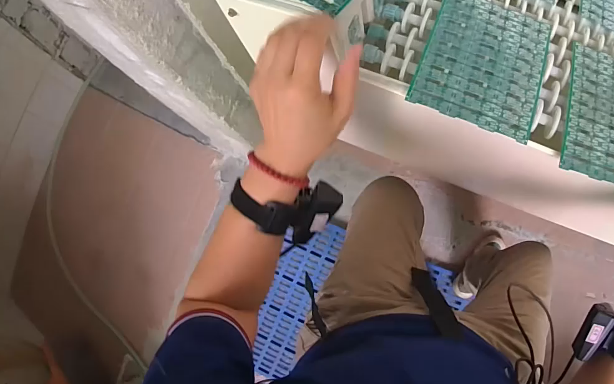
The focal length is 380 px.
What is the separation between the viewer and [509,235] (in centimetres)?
118.0

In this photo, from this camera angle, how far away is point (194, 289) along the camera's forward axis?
0.383m

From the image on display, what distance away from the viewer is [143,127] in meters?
1.593

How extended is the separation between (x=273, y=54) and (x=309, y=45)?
3.5 cm

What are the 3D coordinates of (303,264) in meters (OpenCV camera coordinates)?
(-0.007, 0.126, 0.661)

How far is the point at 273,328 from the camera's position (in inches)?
25.83

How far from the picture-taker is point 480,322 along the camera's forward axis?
535mm

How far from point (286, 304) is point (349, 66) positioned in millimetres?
472

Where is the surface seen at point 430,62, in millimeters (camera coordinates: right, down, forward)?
(141, -146, 403)

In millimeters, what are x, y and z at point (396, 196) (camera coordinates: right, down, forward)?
(170, 11, 721)

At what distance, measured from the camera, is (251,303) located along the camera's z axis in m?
0.406

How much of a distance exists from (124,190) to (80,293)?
0.528 m

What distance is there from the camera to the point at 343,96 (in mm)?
308

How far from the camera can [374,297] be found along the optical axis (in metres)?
0.531

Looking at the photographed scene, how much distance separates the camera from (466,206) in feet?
4.046
